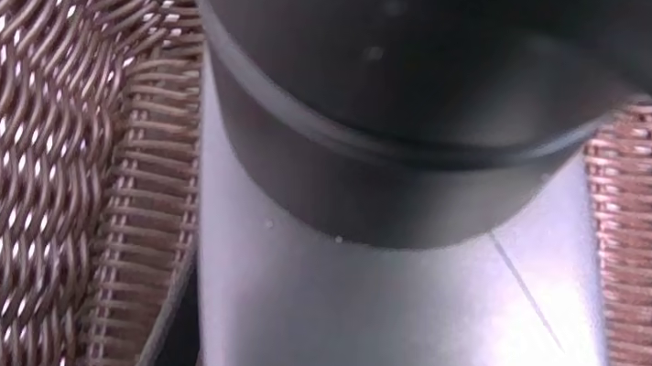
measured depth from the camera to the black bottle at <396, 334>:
68 mm
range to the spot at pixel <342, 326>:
68 mm
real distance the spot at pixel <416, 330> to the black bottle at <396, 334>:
2 mm
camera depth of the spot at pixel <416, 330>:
69 mm
